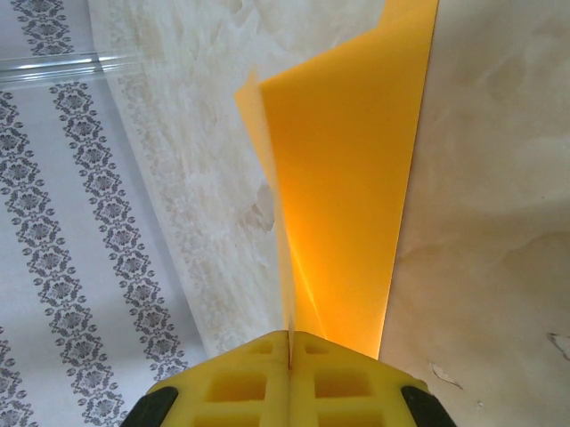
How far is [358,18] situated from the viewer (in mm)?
109

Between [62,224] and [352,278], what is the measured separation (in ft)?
2.286

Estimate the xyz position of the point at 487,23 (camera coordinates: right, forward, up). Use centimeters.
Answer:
(4.6, 7.8, 4.4)

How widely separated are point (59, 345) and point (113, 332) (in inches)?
3.62

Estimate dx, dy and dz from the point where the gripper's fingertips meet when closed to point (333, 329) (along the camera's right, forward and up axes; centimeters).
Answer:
(2.2, 6.8, -1.7)

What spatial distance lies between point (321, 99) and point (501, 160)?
6.1 centimetres

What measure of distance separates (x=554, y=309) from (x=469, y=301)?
24 millimetres

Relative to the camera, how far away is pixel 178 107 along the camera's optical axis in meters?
0.312

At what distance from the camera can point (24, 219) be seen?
64.7 cm

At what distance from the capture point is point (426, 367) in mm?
134

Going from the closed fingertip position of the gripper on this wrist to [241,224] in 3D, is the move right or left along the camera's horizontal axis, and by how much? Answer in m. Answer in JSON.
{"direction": "left", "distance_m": 0.033}

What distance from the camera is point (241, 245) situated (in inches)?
11.04

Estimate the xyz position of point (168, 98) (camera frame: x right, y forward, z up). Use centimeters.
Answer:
(-11.0, 32.9, 11.2)

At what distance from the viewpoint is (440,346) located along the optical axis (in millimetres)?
124

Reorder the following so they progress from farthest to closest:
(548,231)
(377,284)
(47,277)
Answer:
1. (47,277)
2. (377,284)
3. (548,231)

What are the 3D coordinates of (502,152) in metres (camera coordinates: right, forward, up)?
(0.053, 0.084, 0.016)

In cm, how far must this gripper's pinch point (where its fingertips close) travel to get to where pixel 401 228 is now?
5.9

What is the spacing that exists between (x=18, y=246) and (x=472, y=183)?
77.0cm

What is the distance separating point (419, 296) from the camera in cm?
12.5

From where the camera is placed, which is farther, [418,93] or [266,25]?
[266,25]

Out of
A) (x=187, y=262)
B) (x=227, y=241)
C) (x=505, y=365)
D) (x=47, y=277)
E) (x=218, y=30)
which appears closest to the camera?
(x=505, y=365)

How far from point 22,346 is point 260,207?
2.122 ft

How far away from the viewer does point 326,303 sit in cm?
15.7

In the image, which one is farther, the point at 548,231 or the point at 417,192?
the point at 417,192

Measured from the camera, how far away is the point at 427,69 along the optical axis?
0.094 meters

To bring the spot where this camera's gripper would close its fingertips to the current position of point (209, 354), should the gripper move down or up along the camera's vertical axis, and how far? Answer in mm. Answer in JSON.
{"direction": "down", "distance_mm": 223}

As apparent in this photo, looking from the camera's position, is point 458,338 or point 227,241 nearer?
point 458,338
